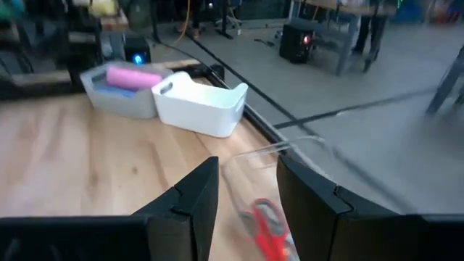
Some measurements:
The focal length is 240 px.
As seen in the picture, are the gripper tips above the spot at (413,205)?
Yes
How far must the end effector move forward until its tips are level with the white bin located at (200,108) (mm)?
379 millimetres
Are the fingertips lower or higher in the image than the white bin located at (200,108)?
Lower
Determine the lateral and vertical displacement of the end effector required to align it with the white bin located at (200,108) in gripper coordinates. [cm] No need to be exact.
Left: 7 centimetres, down: 8 centimetres
